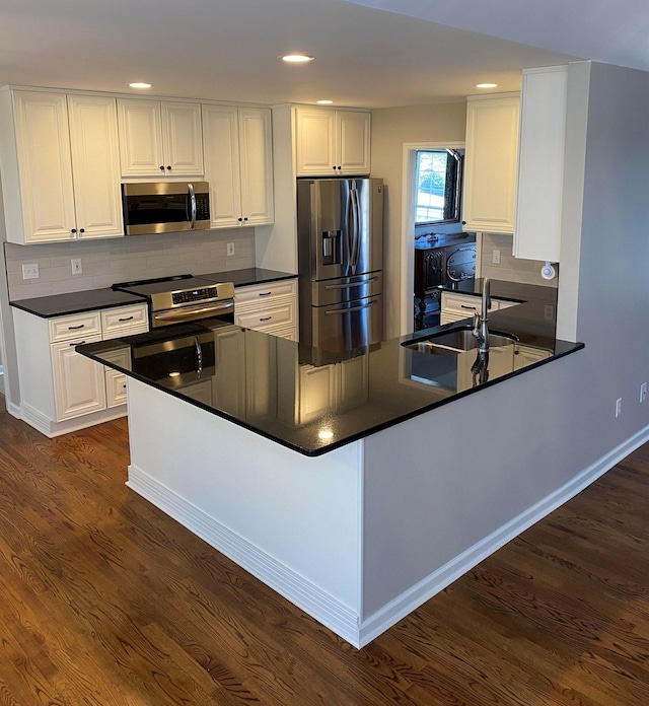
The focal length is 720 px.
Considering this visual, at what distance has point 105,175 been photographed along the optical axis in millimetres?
4977

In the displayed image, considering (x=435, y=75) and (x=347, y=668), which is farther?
(x=435, y=75)

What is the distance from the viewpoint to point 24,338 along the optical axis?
16.3ft

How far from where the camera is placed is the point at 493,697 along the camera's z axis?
2465mm

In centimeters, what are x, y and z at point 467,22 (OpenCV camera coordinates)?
(54, -123, 268)

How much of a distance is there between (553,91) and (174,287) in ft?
9.70

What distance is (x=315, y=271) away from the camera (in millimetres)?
5891

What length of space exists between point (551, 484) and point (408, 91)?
2725 mm

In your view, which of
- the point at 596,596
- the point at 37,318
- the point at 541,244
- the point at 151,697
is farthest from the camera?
the point at 37,318

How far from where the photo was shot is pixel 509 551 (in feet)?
11.1

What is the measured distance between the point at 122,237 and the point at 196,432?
8.11ft

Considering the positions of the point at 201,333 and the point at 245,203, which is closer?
the point at 201,333

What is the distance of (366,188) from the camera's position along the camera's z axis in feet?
19.6

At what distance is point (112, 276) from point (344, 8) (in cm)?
349

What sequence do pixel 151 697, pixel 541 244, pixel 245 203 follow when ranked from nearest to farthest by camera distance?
1. pixel 151 697
2. pixel 541 244
3. pixel 245 203

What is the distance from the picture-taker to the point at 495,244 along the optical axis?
5.41 meters

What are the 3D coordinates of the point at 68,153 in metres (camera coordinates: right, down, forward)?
(-1.71, -1.33, 4.77)

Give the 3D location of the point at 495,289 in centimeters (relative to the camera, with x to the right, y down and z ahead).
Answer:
(124, -46, 518)

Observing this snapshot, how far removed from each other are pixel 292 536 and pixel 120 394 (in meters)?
2.52

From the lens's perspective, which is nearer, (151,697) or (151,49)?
(151,697)

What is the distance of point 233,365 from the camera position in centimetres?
329

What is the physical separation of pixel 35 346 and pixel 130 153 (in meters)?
1.50

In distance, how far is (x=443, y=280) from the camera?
8242 mm
